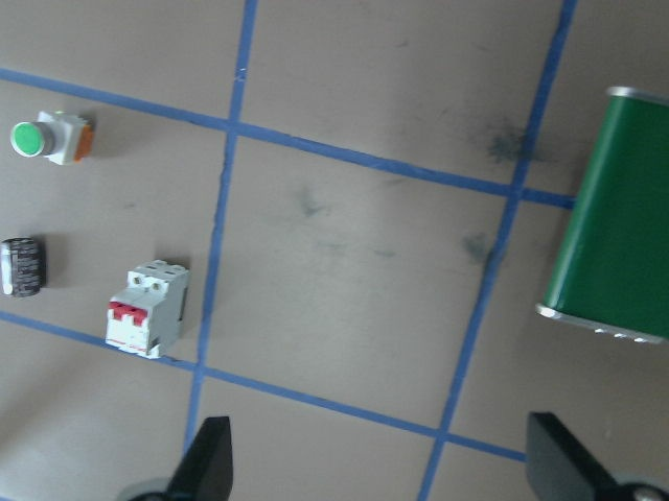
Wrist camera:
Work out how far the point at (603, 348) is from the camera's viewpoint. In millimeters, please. The camera is 414 millimeters from the point at (603, 348).
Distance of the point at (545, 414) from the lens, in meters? Roughly 0.140 meters from the viewpoint.
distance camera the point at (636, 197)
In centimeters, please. Approximately 31.8 centimeters.
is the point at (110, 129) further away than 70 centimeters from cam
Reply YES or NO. NO
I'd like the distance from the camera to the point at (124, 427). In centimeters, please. The point at (124, 427) sits about 50.4 centimeters away.
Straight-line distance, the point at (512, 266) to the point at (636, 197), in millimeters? My estimate is 113 millimeters.
